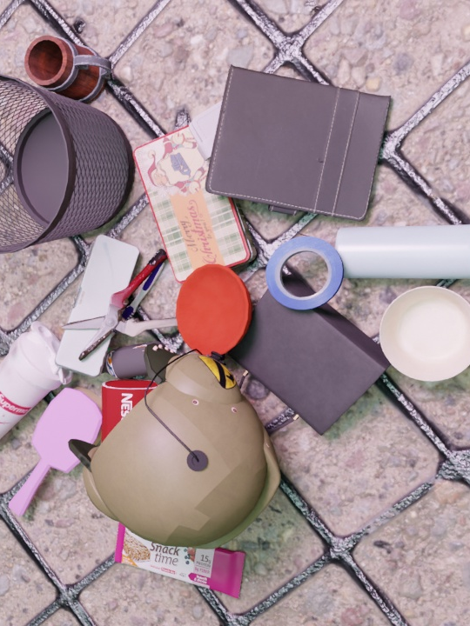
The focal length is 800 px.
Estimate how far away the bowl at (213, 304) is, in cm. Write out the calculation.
Edges: (211, 264), (211, 356)
Actual size ~ 12.1 cm
Apparent size = 356 - 264 = 92 px
Distance from the camera = focal length * actual size / apparent size = 800 * 12.1 / 92 = 105.2 cm
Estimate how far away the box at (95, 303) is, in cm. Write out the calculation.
Edges: (120, 240), (76, 372)
Actual size ~ 19.8 cm
Apparent size = sqrt((120 - 76)**2 + (372 - 240)**2) = 139 px
Distance from the camera = focal length * actual size / apparent size = 800 * 19.8 / 139 = 114.0 cm
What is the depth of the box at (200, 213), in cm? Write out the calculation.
Edges: (180, 128), (233, 267)
Actual size ~ 20.5 cm
Apparent size = sqrt((233 - 180)**2 + (267 - 128)**2) = 149 px
Distance from the camera = focal length * actual size / apparent size = 800 * 20.5 / 149 = 110.1 cm
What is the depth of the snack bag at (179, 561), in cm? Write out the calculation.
Edges: (115, 547), (242, 575)
Actual size ~ 19.1 cm
Apparent size = sqrt((242 - 115)**2 + (575 - 547)**2) = 130 px
Distance from the camera = focal length * actual size / apparent size = 800 * 19.1 / 130 = 117.5 cm
